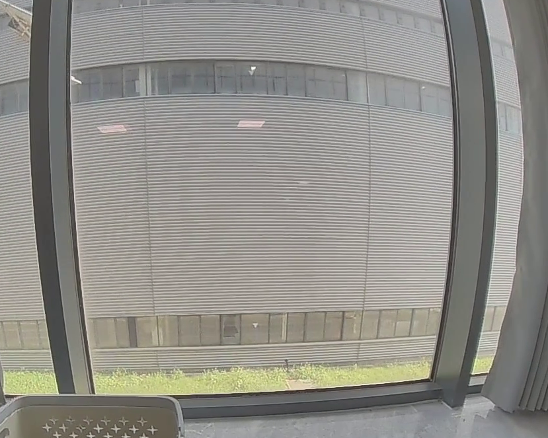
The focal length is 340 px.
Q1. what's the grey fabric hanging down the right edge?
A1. a curtain

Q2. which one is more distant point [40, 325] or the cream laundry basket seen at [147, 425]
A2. point [40, 325]

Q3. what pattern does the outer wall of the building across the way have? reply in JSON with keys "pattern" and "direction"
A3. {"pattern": "ribbed lines", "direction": "horizontal"}

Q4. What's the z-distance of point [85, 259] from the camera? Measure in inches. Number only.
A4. 41.1

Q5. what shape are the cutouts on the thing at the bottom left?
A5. four-pointed stars

